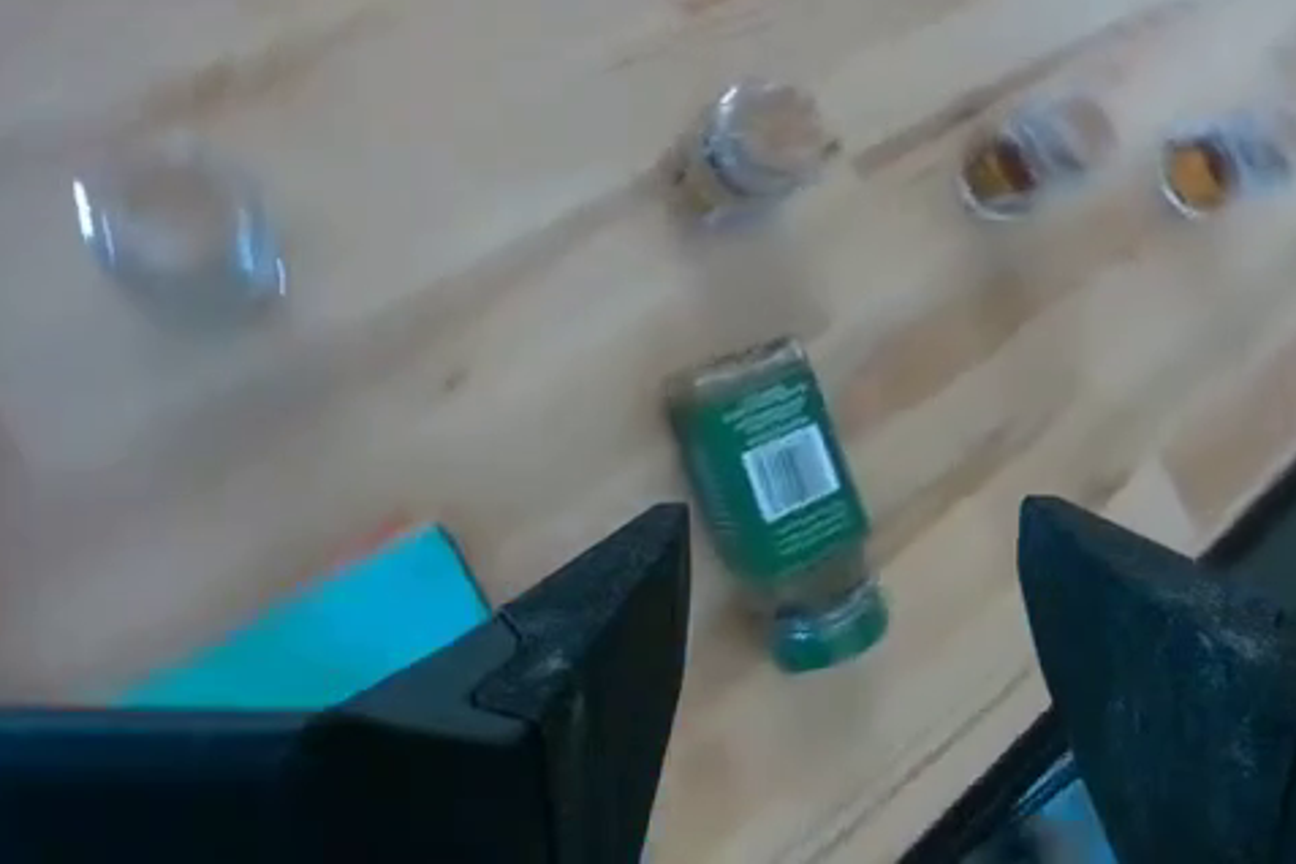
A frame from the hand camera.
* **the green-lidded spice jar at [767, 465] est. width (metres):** 0.049
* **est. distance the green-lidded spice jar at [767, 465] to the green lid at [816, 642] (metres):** 0.063
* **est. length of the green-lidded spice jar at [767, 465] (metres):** 0.108
